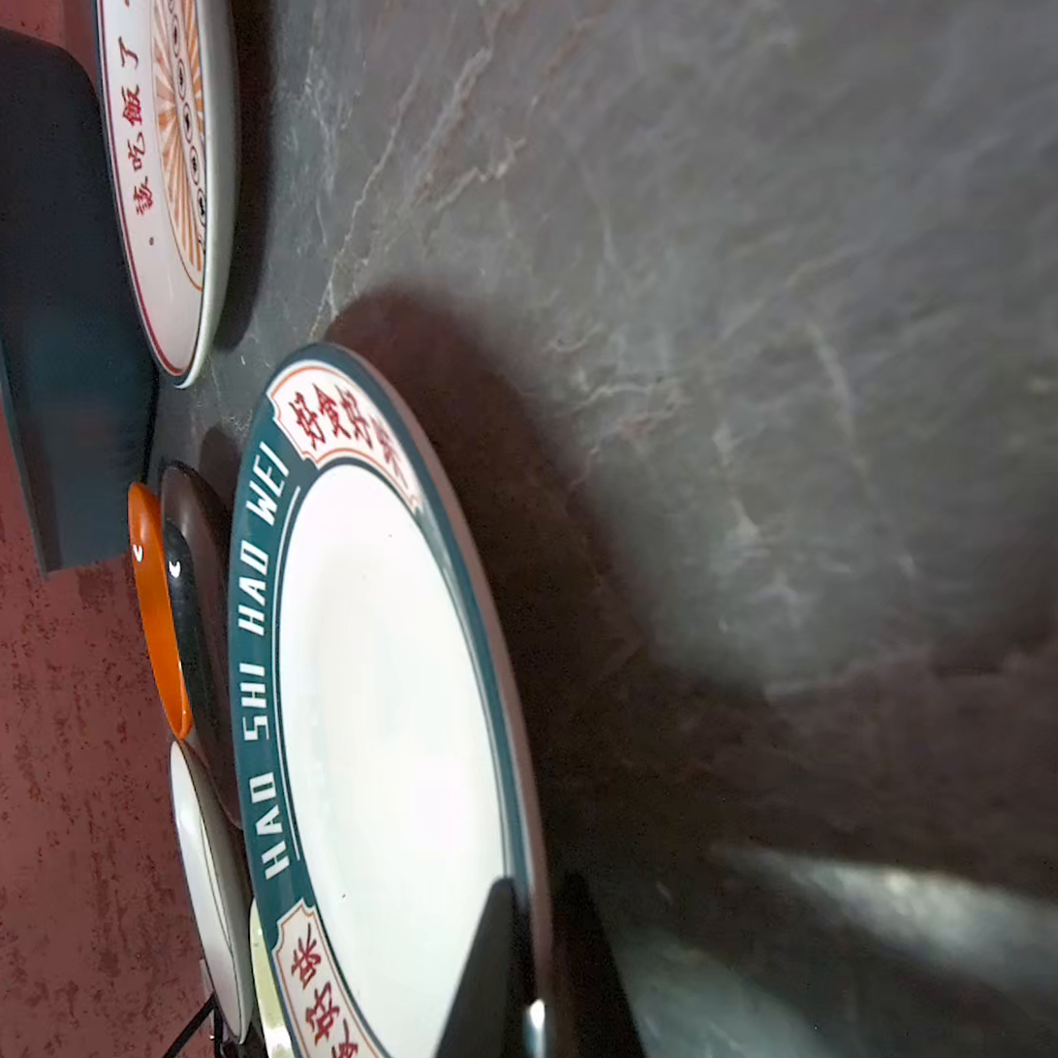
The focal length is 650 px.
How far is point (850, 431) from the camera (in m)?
0.066
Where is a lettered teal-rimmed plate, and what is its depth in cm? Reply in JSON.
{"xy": [380, 734], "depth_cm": 15.9}
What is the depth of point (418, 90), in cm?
12.0
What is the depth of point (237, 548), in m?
0.197
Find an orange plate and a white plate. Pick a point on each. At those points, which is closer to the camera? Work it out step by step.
Orange plate: at (141, 504), depth ≈ 38.3 cm
White plate: at (167, 47), depth ≈ 23.3 cm
Compare the depths: 23.3 < 38.3
Closer to the camera: white plate
